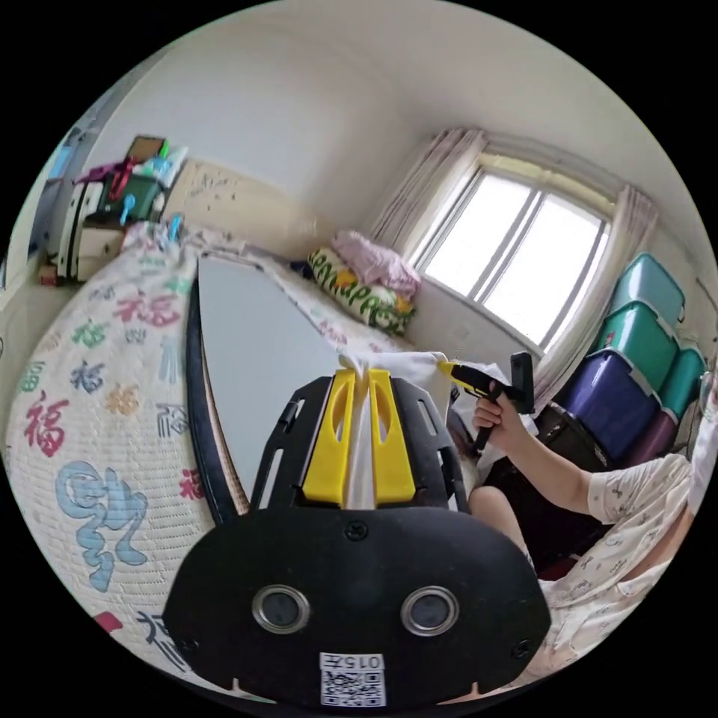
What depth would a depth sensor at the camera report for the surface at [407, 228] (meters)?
2.50

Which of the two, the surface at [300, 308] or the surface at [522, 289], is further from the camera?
surface at [522, 289]

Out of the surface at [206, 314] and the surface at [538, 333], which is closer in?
surface at [206, 314]

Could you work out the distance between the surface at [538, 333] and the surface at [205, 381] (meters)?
2.92

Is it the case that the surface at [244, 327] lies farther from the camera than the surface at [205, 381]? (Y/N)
Y

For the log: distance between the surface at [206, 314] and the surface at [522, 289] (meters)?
3.00

